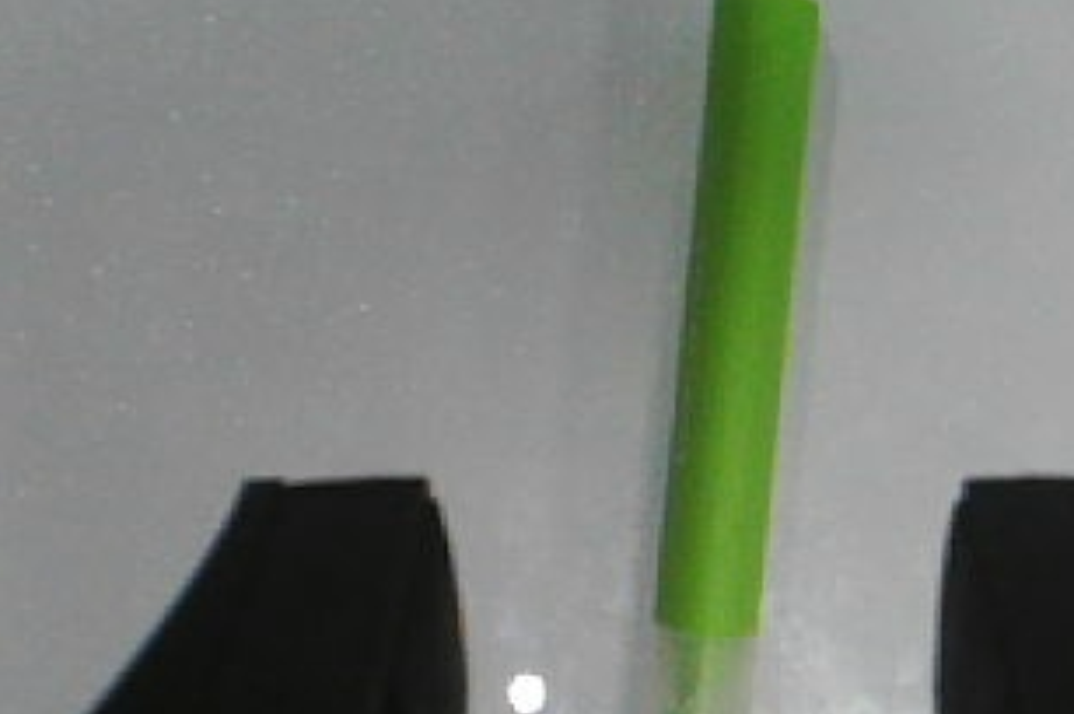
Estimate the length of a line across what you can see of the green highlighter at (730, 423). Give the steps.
Real size ≈ 1.4 cm
Edges: (676, 418), (777, 429)
Apparent size = √((777 - 676)² + (429 - 418)²) = 102 px
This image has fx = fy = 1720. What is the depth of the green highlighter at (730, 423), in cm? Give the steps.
Depth = focal length · real size / apparent size = 1720 · 1.4 / 102 = 23.6 cm
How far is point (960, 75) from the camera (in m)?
0.27
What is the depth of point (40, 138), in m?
0.26
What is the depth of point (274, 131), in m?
0.26
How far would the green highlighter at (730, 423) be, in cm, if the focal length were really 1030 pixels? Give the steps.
Depth = focal length · real size / apparent size = 1030 · 1.4 / 102 = 14.1 cm
